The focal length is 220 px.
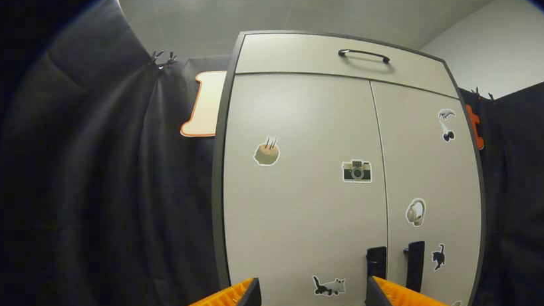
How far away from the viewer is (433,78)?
404 millimetres

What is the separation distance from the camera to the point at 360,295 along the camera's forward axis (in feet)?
0.798

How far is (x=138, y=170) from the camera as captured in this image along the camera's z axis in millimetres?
631

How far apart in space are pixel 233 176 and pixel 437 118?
0.435 metres

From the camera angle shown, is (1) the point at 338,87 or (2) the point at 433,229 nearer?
(2) the point at 433,229

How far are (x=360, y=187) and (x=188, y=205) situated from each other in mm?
594

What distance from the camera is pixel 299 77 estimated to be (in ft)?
1.305

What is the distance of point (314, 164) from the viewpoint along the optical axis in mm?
324

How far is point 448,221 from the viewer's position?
0.905ft

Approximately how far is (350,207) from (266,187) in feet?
0.438

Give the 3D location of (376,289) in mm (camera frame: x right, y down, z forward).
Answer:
(64, 99, 99)

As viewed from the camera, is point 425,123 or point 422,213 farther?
point 425,123

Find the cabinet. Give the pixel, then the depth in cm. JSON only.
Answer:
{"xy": [346, 209], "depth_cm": 29.6}

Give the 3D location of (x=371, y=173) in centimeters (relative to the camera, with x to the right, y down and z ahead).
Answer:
(16.0, 3.6, 31.5)

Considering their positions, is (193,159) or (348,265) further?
(193,159)

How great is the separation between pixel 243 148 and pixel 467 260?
0.509 metres

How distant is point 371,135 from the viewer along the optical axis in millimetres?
341

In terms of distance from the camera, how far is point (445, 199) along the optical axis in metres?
0.291
